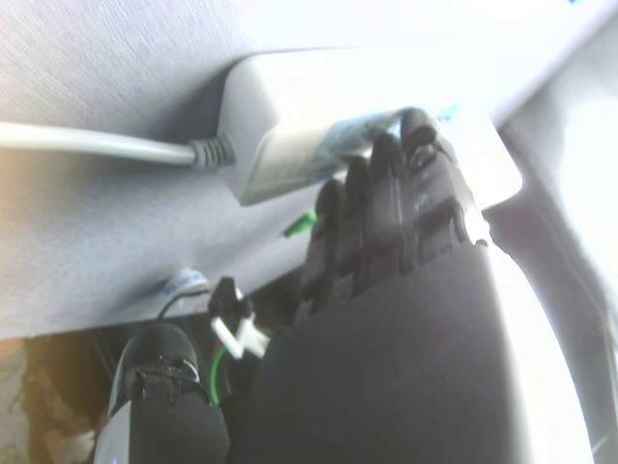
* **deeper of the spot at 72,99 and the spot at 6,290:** The spot at 6,290.
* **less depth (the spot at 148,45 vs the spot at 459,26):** The spot at 148,45.
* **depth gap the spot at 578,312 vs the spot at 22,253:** 41.2 cm.
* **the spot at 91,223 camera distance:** 16.0 cm.
